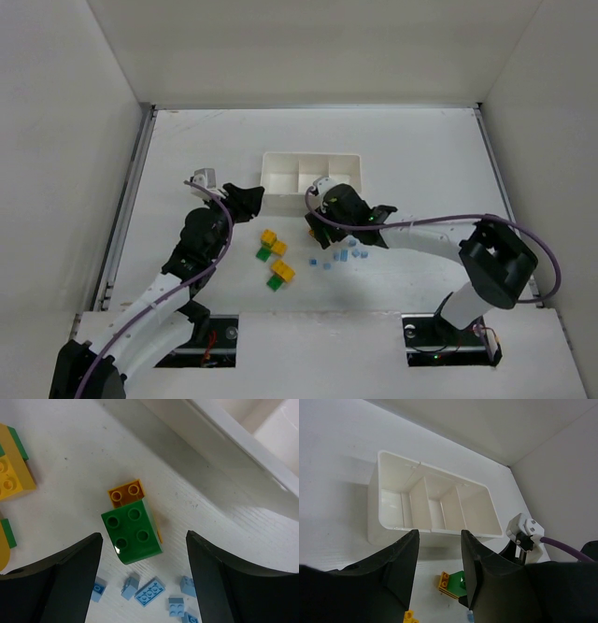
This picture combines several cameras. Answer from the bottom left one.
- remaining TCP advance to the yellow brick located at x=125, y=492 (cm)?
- 3.9 centimetres
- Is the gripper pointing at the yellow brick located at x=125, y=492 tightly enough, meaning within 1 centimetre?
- no
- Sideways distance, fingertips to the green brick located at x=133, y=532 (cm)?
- 0.7 centimetres left
